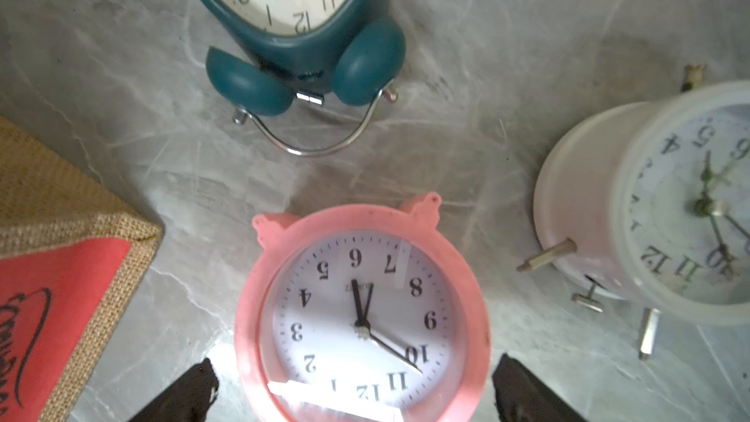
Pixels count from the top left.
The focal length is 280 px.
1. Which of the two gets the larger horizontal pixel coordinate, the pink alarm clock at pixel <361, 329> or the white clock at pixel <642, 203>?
the white clock
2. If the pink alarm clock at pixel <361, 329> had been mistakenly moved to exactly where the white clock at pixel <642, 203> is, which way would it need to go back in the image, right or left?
left
